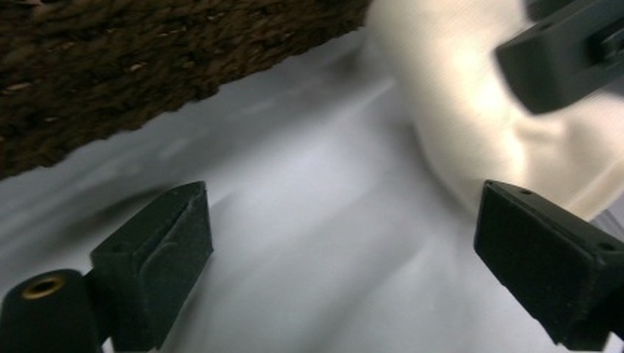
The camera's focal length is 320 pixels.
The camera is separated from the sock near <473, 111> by 8.9 cm.
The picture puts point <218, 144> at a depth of 11.3 cm.
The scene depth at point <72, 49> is 7.5 cm.
